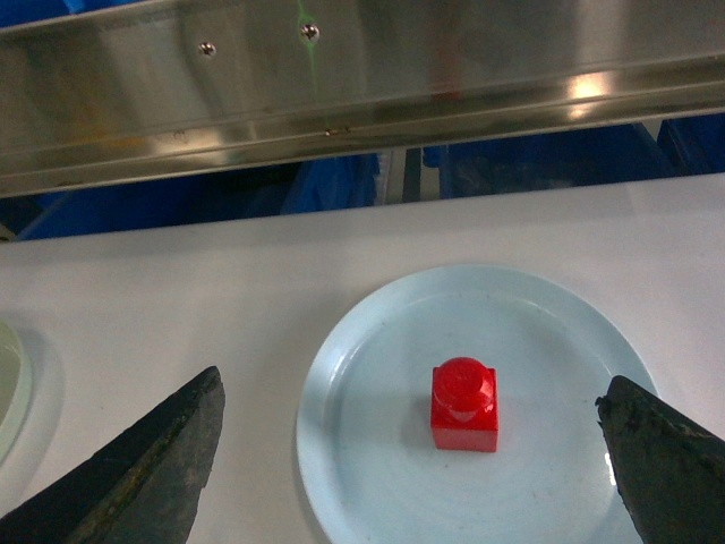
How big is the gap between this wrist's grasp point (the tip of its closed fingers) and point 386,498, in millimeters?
152

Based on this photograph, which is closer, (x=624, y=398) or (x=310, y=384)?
(x=624, y=398)

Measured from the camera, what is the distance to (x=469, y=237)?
31.9cm

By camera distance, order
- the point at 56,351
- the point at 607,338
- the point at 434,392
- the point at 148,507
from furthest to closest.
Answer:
the point at 56,351
the point at 607,338
the point at 434,392
the point at 148,507

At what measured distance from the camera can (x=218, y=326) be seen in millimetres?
318

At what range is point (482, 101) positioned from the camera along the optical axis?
24.9cm

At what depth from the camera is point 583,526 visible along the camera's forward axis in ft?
0.659

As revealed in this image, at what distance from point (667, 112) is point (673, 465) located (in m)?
0.237

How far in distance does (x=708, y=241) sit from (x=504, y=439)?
0.189m

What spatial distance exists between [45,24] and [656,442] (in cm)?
31.3

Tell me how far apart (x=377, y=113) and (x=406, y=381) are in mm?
157

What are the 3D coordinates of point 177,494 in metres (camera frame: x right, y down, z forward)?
(-0.033, 0.037, 0.080)

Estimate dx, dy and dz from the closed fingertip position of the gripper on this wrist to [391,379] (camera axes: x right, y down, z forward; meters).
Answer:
(0.007, 0.033, 0.162)

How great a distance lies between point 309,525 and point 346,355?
9.4 centimetres

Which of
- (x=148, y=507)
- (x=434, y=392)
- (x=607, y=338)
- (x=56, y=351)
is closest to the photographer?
(x=148, y=507)

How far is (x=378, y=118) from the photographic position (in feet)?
0.861

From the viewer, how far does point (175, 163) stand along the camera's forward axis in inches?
11.73

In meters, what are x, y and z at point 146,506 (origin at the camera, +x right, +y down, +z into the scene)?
(-0.034, 0.035, 0.071)

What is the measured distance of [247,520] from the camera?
9.32 inches

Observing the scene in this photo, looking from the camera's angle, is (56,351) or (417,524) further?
(56,351)

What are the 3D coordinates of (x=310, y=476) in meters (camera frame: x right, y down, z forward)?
(-0.027, 0.099, 0.230)

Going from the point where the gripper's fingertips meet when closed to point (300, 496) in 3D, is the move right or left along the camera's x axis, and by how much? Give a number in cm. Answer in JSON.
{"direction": "left", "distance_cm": 4.2}

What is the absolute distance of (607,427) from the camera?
0.313ft

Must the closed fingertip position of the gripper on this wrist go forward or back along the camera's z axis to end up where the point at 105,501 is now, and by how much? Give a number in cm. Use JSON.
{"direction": "back", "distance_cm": 3.9}

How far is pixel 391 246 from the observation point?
0.328 m

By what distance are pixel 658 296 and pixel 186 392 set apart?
10.94 inches

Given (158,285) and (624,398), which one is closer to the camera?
(624,398)
